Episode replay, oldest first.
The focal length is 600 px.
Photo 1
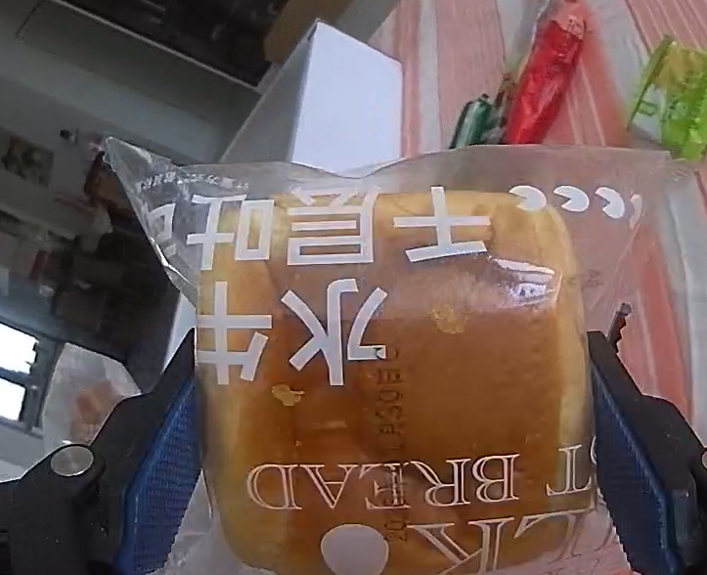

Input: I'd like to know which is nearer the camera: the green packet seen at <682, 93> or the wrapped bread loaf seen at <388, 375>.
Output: the wrapped bread loaf
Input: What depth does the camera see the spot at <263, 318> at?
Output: 0.106m
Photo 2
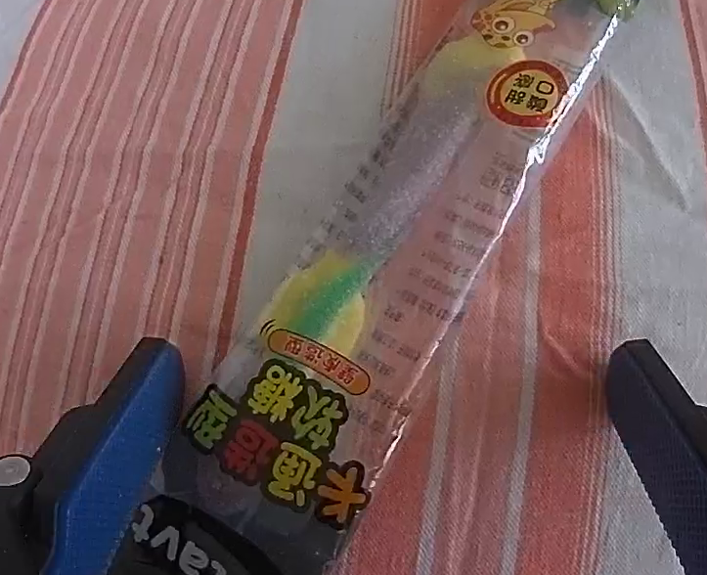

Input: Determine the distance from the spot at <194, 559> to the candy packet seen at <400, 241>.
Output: 0.070m
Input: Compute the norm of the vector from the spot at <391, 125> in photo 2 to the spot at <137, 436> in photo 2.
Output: 0.080m
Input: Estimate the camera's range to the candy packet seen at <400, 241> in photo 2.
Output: 0.111m
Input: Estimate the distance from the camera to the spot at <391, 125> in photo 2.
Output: 0.124m
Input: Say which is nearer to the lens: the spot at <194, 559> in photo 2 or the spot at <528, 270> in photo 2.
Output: the spot at <194, 559> in photo 2
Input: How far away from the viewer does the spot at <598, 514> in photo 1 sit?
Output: 0.100m
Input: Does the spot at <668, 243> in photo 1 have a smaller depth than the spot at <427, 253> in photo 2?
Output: no
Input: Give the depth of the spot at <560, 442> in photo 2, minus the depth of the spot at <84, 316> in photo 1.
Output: -4.826m
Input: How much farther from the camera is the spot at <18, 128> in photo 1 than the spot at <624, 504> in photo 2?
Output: 4.139m
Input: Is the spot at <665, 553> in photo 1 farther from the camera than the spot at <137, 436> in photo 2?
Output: no
